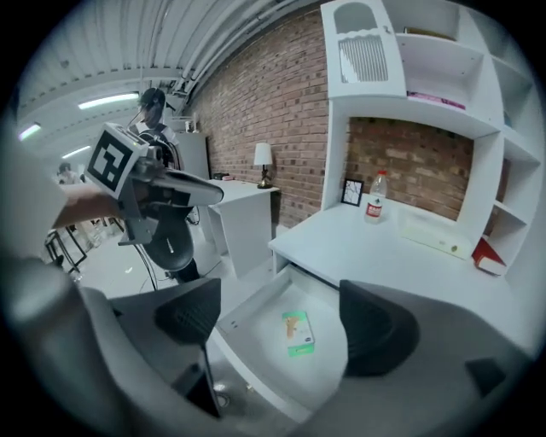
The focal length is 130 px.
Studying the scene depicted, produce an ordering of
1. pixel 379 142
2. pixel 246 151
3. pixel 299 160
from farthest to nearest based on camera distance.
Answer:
pixel 246 151 > pixel 299 160 > pixel 379 142

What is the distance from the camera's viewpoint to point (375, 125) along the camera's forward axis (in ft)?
1.703

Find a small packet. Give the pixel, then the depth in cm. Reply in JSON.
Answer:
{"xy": [298, 334], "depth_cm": 29.2}

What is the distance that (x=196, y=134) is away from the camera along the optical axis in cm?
162.6

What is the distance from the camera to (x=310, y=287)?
404 mm

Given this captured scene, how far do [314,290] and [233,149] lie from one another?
5.507 ft

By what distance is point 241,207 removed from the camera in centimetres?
92.2

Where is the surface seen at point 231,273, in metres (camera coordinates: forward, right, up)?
(1.137, -0.434, -0.524)

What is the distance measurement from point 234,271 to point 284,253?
3.330 ft

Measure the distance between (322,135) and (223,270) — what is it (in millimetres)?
1414

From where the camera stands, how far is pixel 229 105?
4.066ft

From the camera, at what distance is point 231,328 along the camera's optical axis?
29.8 cm

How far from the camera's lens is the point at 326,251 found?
344 mm

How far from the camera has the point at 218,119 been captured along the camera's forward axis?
1481 mm

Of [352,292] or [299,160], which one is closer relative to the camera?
[352,292]

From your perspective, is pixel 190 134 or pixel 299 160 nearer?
pixel 299 160

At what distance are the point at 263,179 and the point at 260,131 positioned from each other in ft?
1.608

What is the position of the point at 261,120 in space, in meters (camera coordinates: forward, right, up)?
(1.034, -0.147, 0.916)
